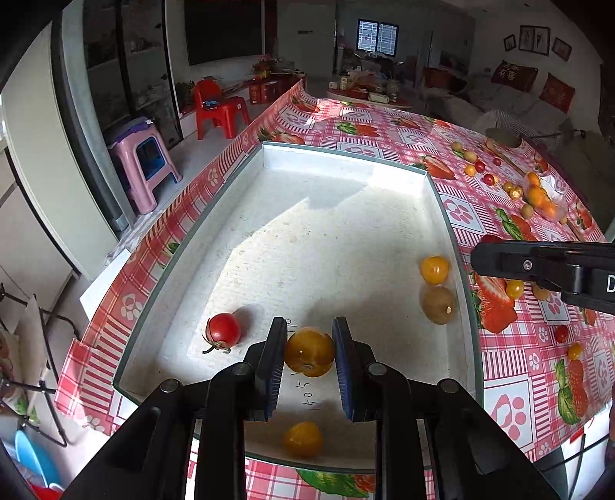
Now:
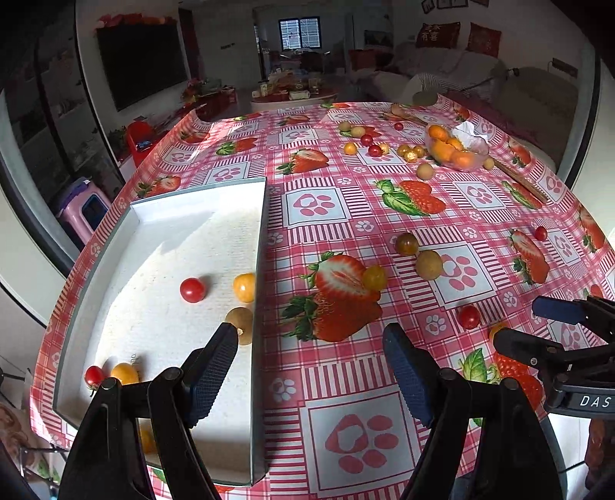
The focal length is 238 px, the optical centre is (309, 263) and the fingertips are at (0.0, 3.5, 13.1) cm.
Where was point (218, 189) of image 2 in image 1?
[373, 163]
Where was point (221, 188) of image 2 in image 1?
[375, 163]
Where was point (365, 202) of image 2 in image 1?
[492, 224]
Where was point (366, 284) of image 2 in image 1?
[508, 292]
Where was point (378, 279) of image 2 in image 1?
[519, 290]
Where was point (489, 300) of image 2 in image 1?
[567, 326]
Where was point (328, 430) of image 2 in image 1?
[491, 407]
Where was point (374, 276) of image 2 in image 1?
[518, 286]
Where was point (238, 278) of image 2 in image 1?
[431, 259]
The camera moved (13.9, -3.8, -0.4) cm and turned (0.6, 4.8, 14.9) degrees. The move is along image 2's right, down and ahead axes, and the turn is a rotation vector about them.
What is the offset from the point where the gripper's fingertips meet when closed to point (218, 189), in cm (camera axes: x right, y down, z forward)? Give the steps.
Match in image 1: (373, 163)
Lens distortion: too large to triangulate
Depth: about 26.8 cm
Right of the camera: about -11.2 cm
Down from the camera: about -9.1 cm
Offset = (right, down, depth) - fingertips = (-11.2, -9.1, 26.8) - (0.0, 3.5, 13.1) = (-11.2, -12.6, 13.7) cm
If I closed now, would that point be between the fingertips? no
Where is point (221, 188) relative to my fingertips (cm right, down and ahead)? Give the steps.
Match in image 1: (375, 163)
Lens distortion: too large to triangulate
Depth: about 26.8 cm
Right of the camera: about -10.9 cm
Down from the camera: about -9.2 cm
Offset = (right, down, depth) - fingertips = (-10.9, -9.2, 26.8) - (0.0, 3.5, 13.1) = (-10.9, -12.7, 13.7) cm
If I closed now, would that point be between the fingertips? no
